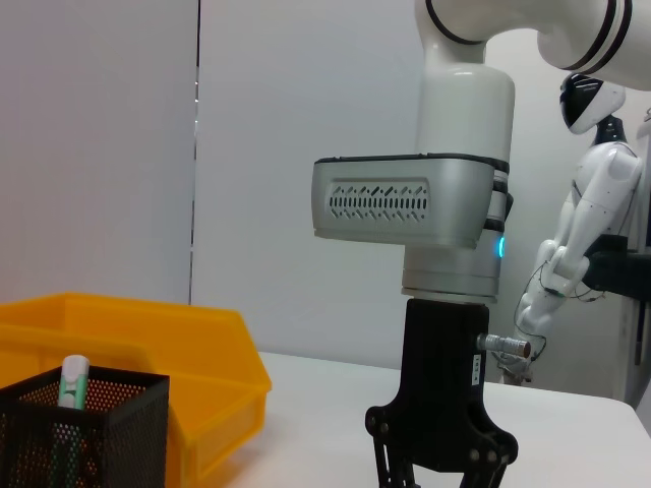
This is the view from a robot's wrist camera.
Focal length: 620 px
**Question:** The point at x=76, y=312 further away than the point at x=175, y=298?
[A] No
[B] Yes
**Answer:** A

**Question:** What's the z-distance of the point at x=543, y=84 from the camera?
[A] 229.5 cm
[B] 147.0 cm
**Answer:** A

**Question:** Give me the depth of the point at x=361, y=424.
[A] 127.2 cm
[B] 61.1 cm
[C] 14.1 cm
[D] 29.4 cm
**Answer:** B

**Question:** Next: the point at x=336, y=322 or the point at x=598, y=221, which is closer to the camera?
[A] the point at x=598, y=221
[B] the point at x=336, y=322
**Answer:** B

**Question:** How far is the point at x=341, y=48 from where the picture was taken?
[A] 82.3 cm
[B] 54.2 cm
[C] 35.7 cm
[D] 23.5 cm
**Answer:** A

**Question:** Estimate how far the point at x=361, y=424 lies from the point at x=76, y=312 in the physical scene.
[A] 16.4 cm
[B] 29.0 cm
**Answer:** B

